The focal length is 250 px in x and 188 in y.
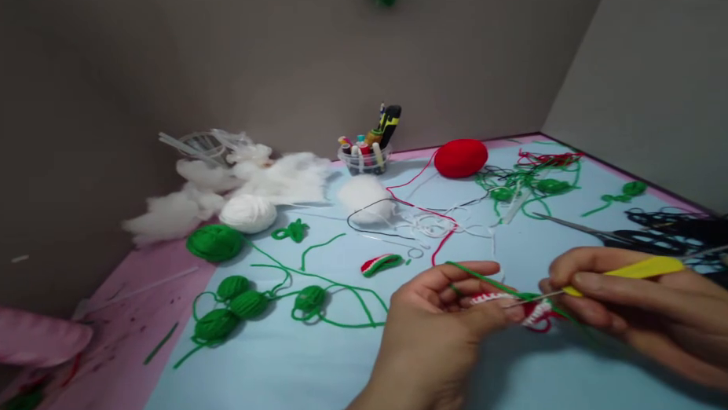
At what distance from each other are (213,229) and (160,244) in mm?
150

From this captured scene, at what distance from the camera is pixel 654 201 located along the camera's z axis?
1.136 ft

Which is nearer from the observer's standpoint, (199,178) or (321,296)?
(321,296)

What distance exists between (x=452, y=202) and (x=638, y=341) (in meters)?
0.25

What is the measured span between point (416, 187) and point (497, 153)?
0.20 m

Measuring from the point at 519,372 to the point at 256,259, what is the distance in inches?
12.07

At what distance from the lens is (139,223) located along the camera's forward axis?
351 millimetres

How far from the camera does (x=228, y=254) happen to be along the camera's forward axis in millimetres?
320

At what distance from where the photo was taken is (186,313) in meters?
0.27

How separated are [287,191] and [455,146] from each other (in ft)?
0.99

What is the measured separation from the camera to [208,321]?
0.762 ft

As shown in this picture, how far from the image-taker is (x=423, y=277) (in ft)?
0.63

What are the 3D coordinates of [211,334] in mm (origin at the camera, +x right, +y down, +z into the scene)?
(-149, 168, 228)

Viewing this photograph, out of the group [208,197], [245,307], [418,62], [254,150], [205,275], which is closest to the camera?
[245,307]

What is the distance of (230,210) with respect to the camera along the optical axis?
341 millimetres

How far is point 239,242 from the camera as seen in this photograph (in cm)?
33.4

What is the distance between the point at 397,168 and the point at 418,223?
0.20m

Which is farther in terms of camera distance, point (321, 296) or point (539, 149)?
point (539, 149)

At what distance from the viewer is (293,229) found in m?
0.36

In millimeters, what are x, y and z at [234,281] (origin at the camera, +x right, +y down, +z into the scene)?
(-150, 118, 274)

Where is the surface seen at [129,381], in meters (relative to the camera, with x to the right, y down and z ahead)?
(-0.220, 0.220, 0.214)

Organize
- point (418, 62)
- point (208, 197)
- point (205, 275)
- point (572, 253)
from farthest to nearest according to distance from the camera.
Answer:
1. point (418, 62)
2. point (208, 197)
3. point (205, 275)
4. point (572, 253)

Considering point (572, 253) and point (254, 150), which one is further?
point (254, 150)
